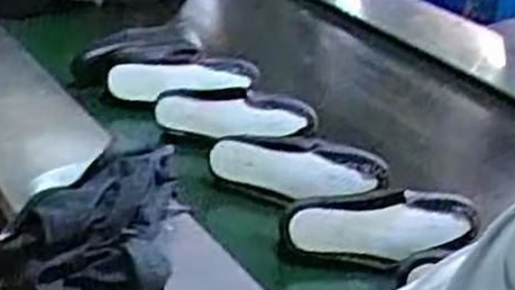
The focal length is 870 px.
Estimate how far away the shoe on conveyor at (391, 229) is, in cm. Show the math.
Edge pixels: (281, 237), (478, 223)
Actual size ≈ 28.9 cm
Size in the image = sqrt((478 - 281)^2 + (237 - 223)^2) = 197 px
Distance from the camera = focal length * actual size / size in the image = 870 * 28.9 / 197 = 127.6 cm
